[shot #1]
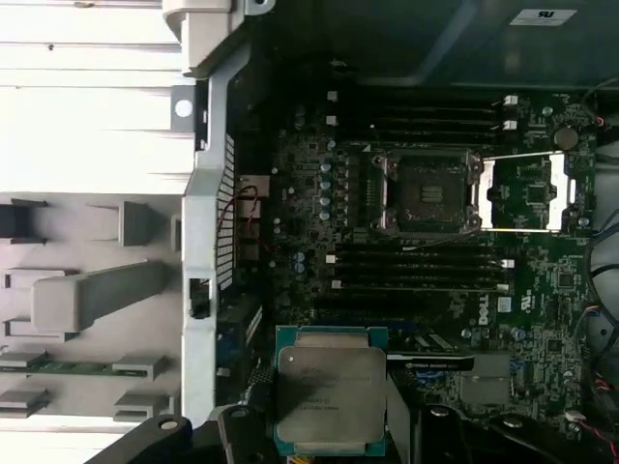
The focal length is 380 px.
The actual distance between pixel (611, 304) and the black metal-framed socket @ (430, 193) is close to 201 millimetres.
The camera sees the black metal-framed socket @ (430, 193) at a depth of 330 millimetres.
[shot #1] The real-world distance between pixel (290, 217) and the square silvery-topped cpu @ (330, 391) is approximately 203 millimetres.
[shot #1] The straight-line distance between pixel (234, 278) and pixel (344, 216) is 108 millimetres.
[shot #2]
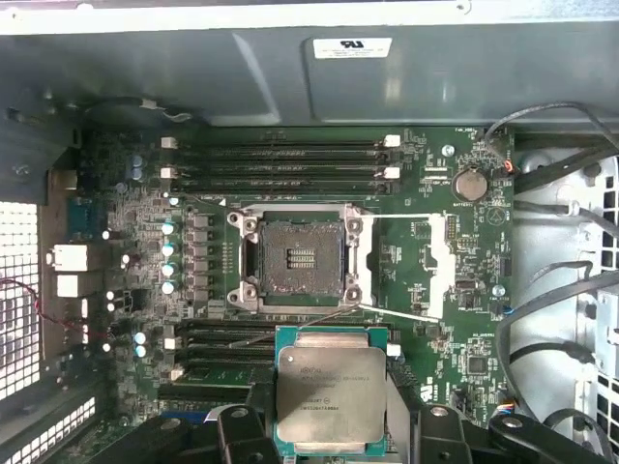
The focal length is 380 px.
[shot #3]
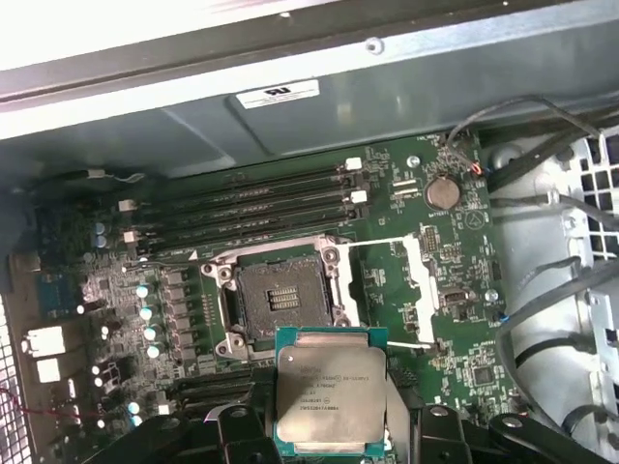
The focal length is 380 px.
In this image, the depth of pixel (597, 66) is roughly 180 millimetres.
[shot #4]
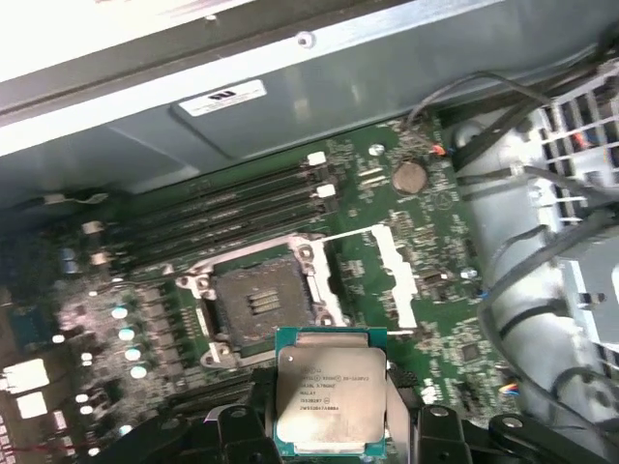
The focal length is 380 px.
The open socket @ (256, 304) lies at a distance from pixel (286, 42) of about 181 millimetres.
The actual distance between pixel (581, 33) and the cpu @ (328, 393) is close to 214 millimetres.
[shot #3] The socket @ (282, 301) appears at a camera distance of 255 millimetres.
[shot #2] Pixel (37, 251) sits 239 millimetres from the camera.
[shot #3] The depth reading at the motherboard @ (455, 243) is 250 millimetres.
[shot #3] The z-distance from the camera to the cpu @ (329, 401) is 147 millimetres.
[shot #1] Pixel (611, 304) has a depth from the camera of 347 millimetres.
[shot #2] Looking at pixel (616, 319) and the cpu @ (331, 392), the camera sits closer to the cpu @ (331, 392).
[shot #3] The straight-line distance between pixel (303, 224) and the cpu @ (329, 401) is 128 millimetres.
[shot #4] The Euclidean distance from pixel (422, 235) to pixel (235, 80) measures 181 millimetres.
